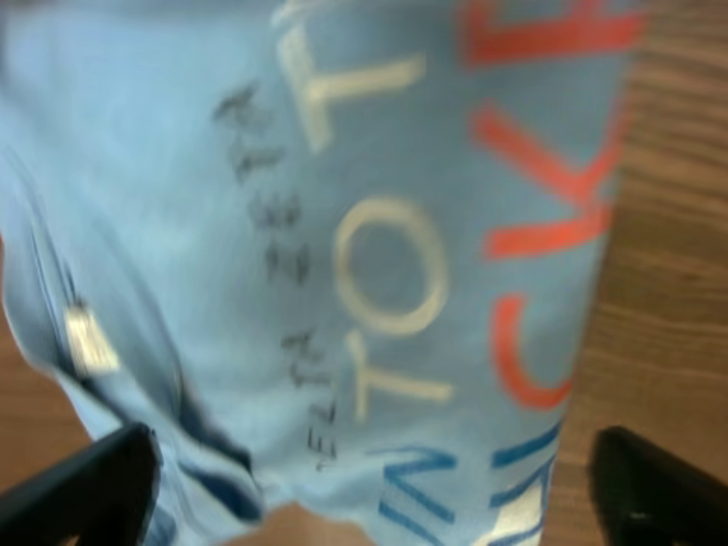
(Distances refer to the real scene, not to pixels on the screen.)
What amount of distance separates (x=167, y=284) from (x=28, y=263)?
0.216 feet

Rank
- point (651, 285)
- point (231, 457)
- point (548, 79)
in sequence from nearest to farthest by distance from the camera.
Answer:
point (548, 79)
point (651, 285)
point (231, 457)

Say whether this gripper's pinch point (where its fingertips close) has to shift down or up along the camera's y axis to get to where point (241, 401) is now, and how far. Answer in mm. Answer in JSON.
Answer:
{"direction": "down", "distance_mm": 23}

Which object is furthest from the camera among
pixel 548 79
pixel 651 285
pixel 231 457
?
pixel 231 457

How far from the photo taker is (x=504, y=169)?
0.554 ft

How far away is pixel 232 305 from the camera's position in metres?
0.203

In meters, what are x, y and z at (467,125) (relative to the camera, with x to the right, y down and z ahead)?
(0.035, -0.050, 0.165)

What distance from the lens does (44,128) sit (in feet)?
0.623

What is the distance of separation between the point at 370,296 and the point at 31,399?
0.189 m

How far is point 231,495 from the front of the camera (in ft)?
0.795

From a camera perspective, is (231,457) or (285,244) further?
(231,457)

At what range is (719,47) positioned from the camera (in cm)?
14.6

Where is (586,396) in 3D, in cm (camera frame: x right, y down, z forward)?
(9.2, 5.1, 20.1)

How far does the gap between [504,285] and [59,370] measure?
209mm

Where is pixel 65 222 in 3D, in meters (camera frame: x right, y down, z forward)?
(-0.122, -0.021, 0.203)

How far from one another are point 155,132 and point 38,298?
3.99 inches

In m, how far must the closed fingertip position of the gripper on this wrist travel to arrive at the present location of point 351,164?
0.109

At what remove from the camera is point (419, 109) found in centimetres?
16.5

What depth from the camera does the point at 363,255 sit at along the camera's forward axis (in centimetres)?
18.9

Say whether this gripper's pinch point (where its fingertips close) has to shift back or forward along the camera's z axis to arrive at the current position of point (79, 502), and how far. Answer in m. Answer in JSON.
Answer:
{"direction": "back", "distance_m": 0.023}

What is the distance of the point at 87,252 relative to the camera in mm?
206

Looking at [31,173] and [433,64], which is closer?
[433,64]

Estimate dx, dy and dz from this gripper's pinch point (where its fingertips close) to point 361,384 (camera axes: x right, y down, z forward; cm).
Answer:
(-0.2, 1.3, 11.6)

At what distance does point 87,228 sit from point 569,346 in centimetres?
20.0

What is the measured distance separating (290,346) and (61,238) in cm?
10.5

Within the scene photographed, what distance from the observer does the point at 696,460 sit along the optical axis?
20.6cm

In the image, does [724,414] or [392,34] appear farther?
[724,414]
